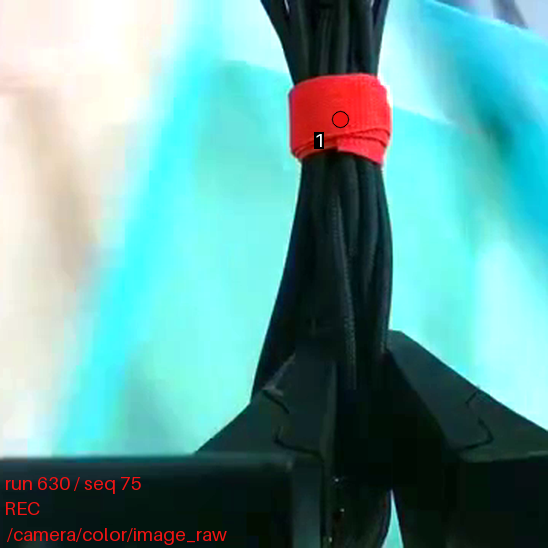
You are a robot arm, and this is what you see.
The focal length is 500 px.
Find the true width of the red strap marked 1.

2.0 centimeters

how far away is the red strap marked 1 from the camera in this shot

9.7 centimeters

